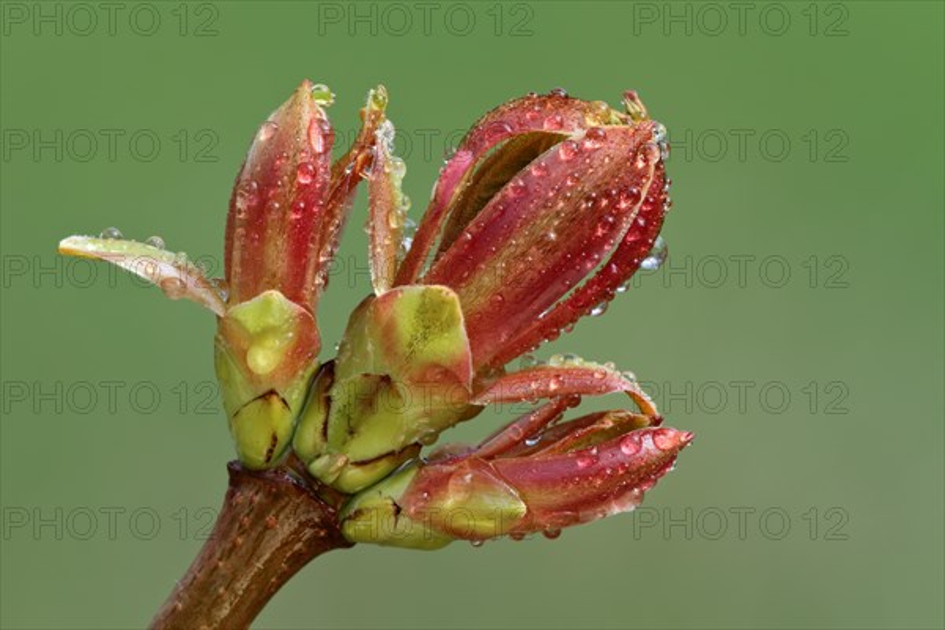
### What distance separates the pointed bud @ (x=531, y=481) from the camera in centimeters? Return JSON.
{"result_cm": 10.8}

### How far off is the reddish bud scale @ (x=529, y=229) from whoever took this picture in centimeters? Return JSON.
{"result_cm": 10.9}

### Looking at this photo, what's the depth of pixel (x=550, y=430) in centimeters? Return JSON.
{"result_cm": 11.1}

